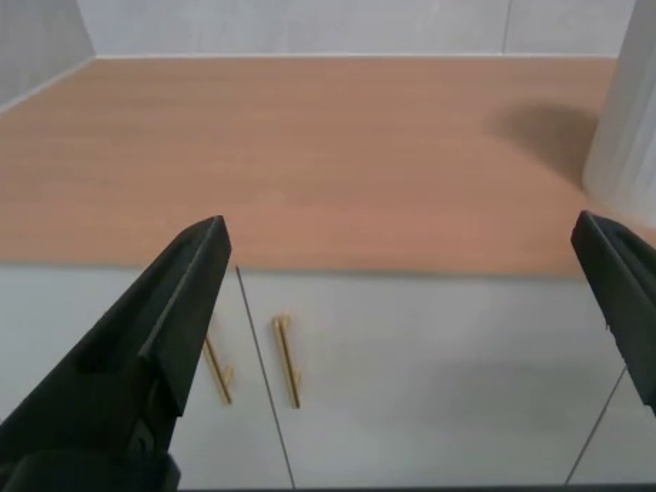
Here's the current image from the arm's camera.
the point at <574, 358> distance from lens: 45 cm
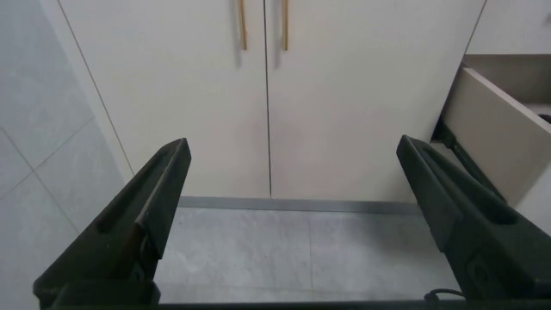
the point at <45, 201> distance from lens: 56 cm
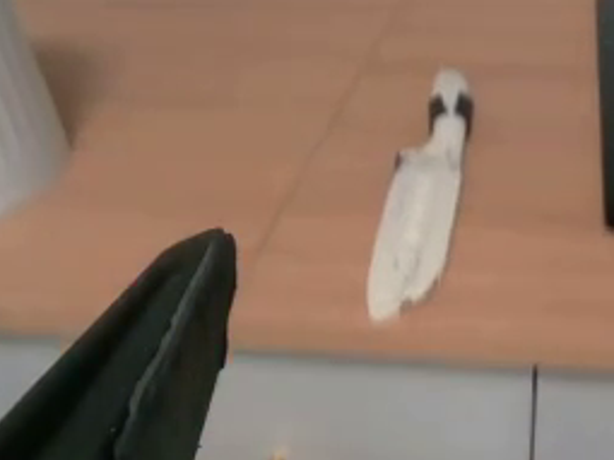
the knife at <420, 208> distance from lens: 44 cm
